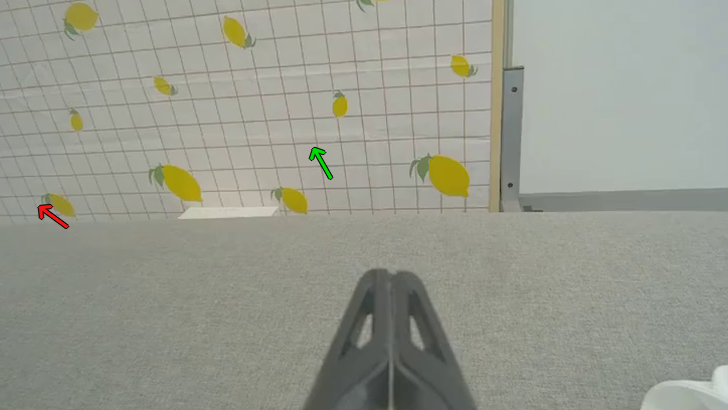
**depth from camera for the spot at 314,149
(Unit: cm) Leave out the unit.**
104.5

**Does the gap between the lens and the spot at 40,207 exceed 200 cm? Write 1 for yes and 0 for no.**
0

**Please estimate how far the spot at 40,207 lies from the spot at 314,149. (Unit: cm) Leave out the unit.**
74.5

